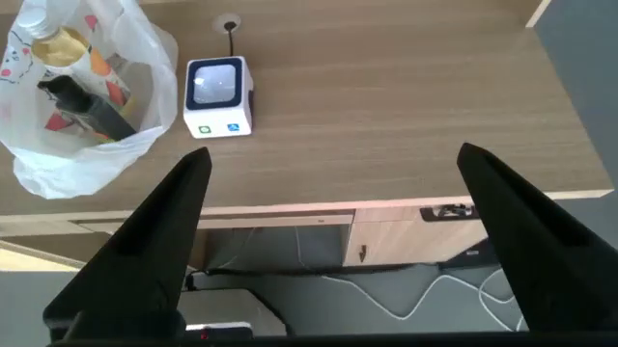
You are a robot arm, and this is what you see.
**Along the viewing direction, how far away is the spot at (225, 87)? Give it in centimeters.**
The spot at (225, 87) is at a depth of 48.1 cm.

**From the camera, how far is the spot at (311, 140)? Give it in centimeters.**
Looking through the camera, the spot at (311, 140) is about 49.9 cm away.

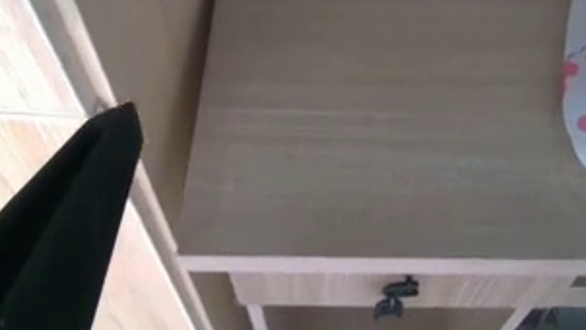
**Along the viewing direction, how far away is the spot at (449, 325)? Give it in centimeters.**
The spot at (449, 325) is at a depth of 104.1 cm.

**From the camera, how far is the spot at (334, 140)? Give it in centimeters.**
Looking through the camera, the spot at (334, 140) is about 52.5 cm away.

